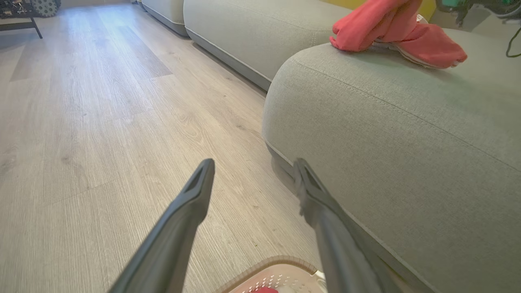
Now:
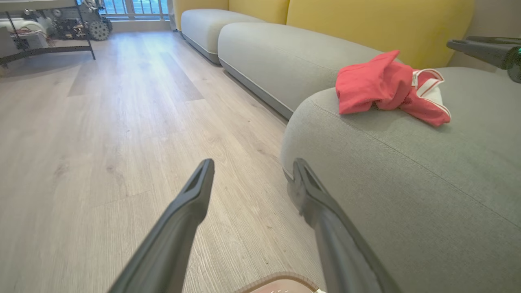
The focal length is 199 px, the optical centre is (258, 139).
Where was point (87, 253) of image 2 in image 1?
[45, 258]
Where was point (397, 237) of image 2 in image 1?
[398, 204]
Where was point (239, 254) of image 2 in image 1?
[225, 239]
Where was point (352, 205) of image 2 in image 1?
[346, 174]
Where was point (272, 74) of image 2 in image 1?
[247, 41]
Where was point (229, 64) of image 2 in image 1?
[198, 34]
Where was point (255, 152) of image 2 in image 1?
[234, 128]
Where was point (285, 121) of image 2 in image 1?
[264, 93]
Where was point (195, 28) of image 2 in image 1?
out of view
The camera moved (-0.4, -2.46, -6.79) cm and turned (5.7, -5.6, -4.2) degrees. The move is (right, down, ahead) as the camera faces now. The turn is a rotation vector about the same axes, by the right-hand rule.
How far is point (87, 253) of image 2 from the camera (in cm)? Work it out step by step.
Match in image 1: (45, 258)
Lens distortion: too large to triangulate
Estimated depth ≈ 47.6 cm
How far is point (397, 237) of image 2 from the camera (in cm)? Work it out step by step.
Match in image 1: (398, 204)
Lens distortion: small
Corrected for the turn = (398, 204) rotated by (-5.7, 5.6, 4.2) degrees = (430, 245)
Shift in x = 430 − 397 = 33 px
Pixels from centre = 430 − 258 = 172 px
Depth = (focal length × move right − pixels from centre × move ahead) / shift = (199 × (-0.4) − 172 × (-6.79)) / 33 = (-79.6 − (-1167.88)) / 33 = 1088.28 / 33 = 33.0 cm
